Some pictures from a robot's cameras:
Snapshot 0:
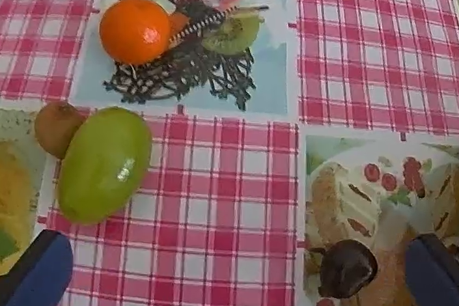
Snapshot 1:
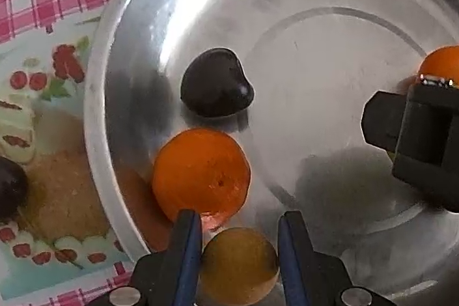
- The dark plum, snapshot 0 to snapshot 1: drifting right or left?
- left
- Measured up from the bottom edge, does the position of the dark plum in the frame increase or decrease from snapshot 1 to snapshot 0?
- decrease
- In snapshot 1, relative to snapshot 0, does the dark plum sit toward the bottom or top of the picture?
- top
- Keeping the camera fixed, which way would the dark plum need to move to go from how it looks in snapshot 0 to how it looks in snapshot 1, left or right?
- left
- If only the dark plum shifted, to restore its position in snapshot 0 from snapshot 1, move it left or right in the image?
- right
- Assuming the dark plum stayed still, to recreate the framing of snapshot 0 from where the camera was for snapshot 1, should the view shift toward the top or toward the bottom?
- toward the top
